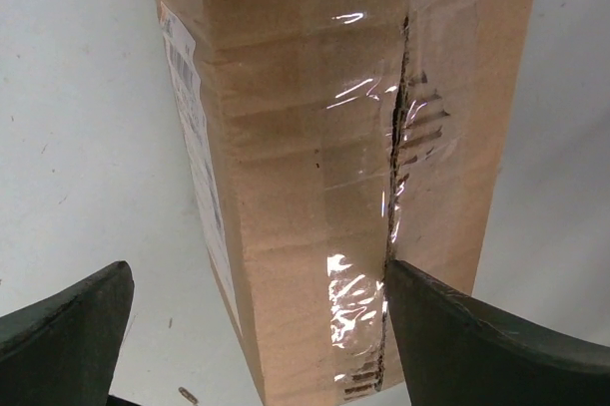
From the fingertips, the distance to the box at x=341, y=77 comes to 0.07 meters.
